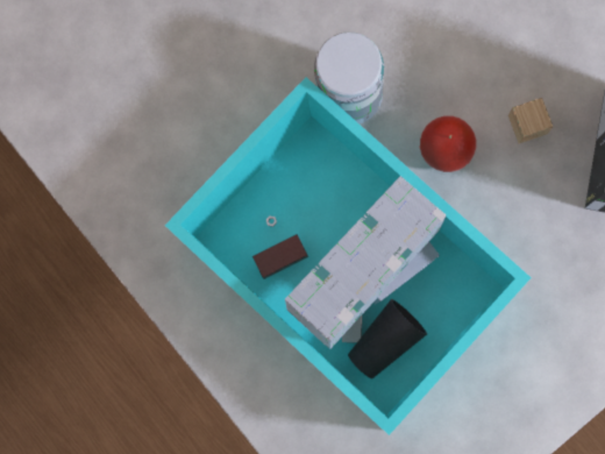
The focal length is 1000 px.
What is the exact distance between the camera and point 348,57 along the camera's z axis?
1256 mm

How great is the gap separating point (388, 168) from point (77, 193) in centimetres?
43.9

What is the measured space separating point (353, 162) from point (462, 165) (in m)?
0.152

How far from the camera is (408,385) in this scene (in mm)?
1330

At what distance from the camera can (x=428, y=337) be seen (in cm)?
133.8

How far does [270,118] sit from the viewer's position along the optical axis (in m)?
1.276

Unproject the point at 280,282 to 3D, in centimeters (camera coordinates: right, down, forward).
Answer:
(-2.9, 7.5, 136.1)

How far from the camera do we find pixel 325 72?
49.42 inches

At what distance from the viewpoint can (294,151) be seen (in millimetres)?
1387

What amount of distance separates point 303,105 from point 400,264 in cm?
26.0

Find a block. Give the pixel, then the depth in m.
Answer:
[529,120], 1.334 m

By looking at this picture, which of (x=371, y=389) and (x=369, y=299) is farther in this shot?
(x=371, y=389)

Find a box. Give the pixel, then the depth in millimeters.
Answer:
(364, 262), 1203 millimeters

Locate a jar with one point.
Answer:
[351, 73]

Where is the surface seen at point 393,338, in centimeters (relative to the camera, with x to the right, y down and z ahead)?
(11.7, 14.2, 127.6)

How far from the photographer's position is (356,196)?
1373 mm

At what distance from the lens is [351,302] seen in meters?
1.191

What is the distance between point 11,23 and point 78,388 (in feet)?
3.354

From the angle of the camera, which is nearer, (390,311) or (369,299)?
(369,299)
